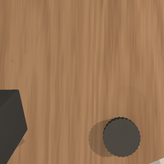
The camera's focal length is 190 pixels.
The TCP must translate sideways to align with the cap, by 1.4 centimeters right.
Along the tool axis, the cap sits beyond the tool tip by 8.3 centimeters.
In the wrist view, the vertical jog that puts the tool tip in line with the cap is 8.6 centimeters down.
